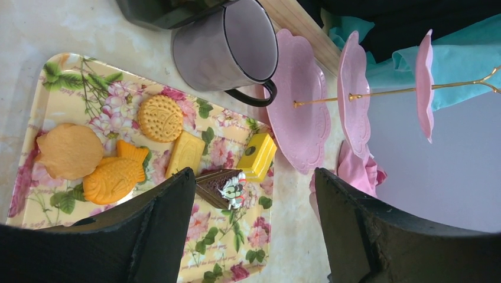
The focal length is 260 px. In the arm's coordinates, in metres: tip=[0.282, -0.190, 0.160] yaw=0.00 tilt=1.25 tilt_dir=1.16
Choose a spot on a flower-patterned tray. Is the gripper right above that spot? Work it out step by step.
Flower-patterned tray: pixel (91, 94)
Where the gripper would land: (142, 179)
Error right in the image ≈ -0.047 m
Error up in the image ≈ 0.070 m
Image right, in the arm's axes = (cos(yaw), sin(yaw)) = (cos(0.00), sin(0.00)) = (1.000, 0.000)
Image up, in the arm's axes = (-sin(yaw), cos(yaw)) = (0.000, 1.000)
Move = error right × image right + error up × image up = -0.047 × (1.000, 0.000) + 0.070 × (0.000, 1.000) = (-0.047, 0.070) m
Target = tip + move = (0.282, -0.190) + (-0.047, 0.070) = (0.235, -0.120) m
Length of the move = √((-0.047)² + 0.070²) = 0.084 m
Lined up (within 0.02 m)? 0.084 ≥ 0.02, so no
